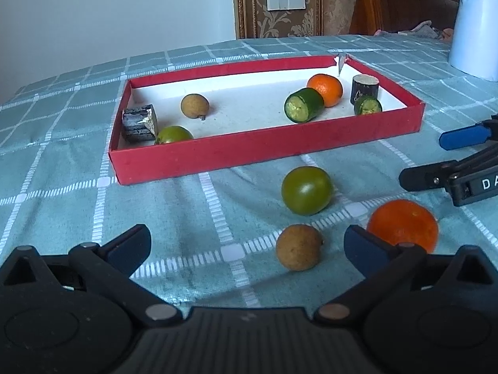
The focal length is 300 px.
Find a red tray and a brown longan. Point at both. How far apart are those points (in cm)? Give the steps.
Red tray: at (257, 146), depth ≈ 24.1 cm
Brown longan: at (298, 247), depth ≈ 15.2 cm
Difference across the image ≈ 6.0 cm
Depth difference = 24.1 − 15.2 = 8.9 cm
Straight-line distance = √(difference across the image² + depth difference²) = √(6.0² + 8.9²) = 10.7 cm
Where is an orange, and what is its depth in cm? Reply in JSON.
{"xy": [402, 224], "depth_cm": 14.4}
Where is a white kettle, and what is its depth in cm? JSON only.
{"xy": [483, 29], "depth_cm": 45.6}
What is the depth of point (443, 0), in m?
1.59
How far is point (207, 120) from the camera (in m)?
0.32
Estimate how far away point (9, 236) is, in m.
0.17
